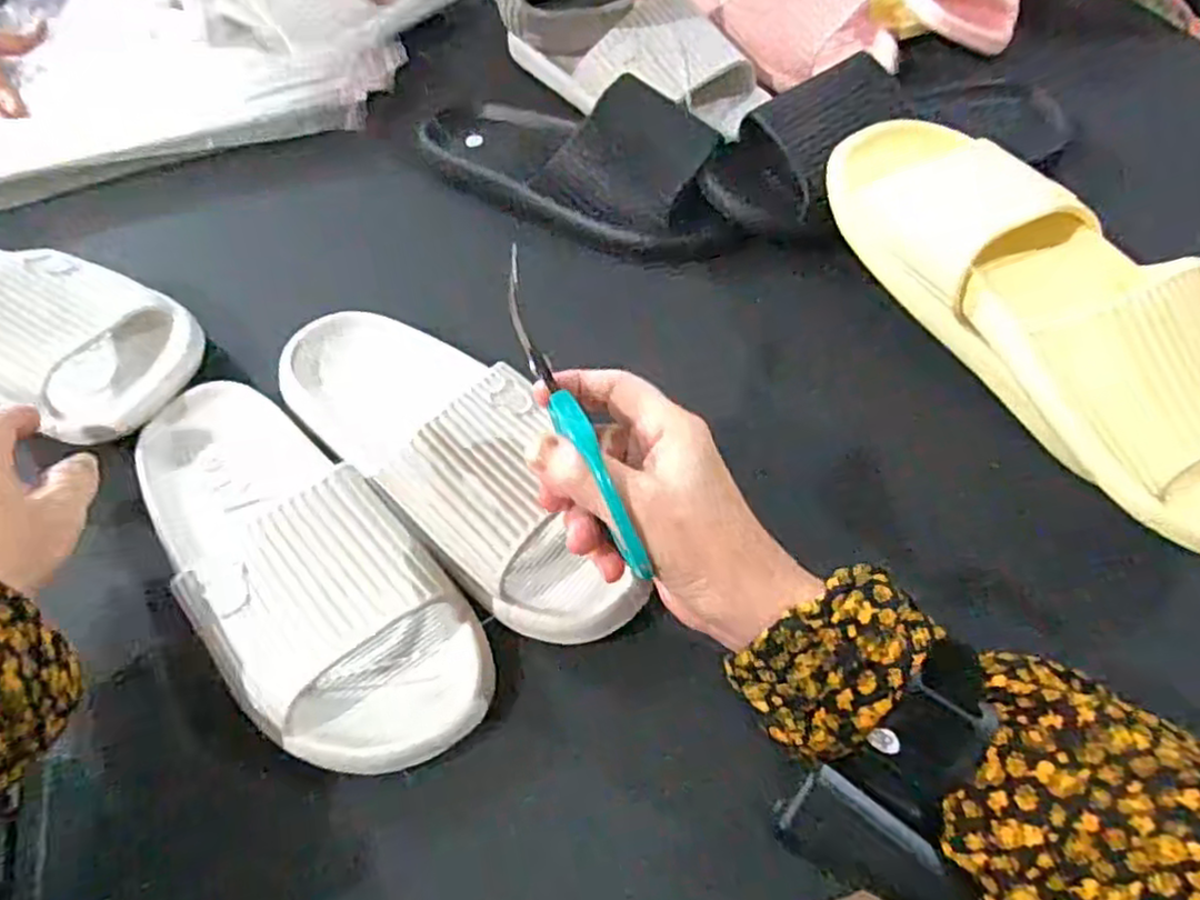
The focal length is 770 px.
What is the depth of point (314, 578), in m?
0.35
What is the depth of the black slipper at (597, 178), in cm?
55.8
